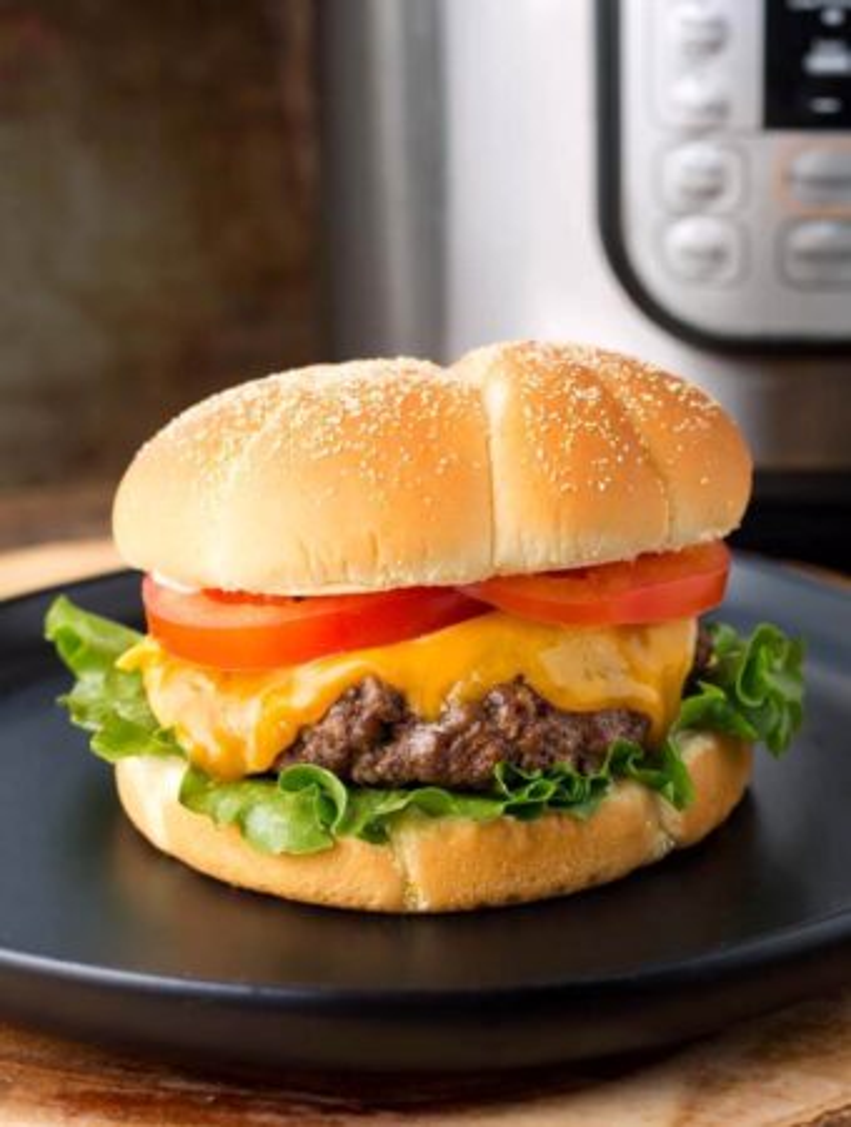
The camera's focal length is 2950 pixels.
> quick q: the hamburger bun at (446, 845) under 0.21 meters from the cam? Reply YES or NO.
NO
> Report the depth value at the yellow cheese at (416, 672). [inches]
roughly 19.9 inches
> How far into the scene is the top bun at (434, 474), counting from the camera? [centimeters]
roughly 50.3 centimeters
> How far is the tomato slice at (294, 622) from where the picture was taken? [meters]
roughly 0.505 meters
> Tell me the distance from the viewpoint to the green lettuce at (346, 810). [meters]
roughly 0.498 meters
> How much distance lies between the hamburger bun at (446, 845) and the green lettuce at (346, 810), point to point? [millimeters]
roughly 18 millimeters
